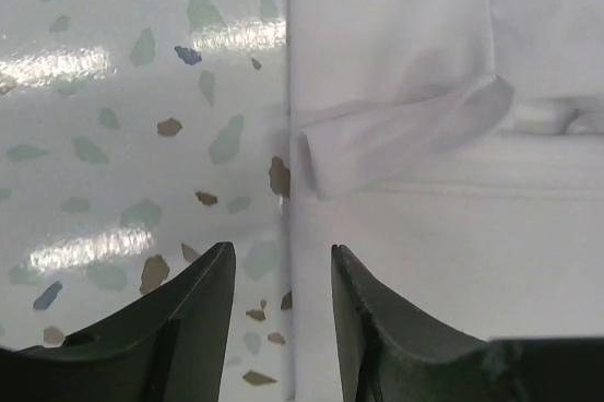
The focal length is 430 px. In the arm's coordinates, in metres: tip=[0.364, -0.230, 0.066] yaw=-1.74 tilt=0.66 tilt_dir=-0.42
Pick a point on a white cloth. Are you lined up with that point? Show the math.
White cloth: at (397, 42)
Going straight down, the gripper lands at: (263, 211)
Error right in the picture ≈ 0.062 m
Error up in the picture ≈ 0.079 m
Picture right, in the arm's axes = (cos(yaw), sin(yaw)) = (cos(-1.74), sin(-1.74)) = (-0.168, -0.986)
Picture up, in the arm's axes = (-sin(yaw), cos(yaw)) = (0.986, -0.168)
Move = error right × picture right + error up × picture up = 0.062 × (-0.168, -0.986) + 0.079 × (0.986, -0.168) = (0.067, -0.074) m
New position = tip + move = (0.364, -0.230) + (0.067, -0.074) = (0.431, -0.304) m
Distance to move = √(0.067² + (-0.074)²) = 0.100 m
Lined up (within 0.02 m)? 0.100 ≥ 0.02, so no
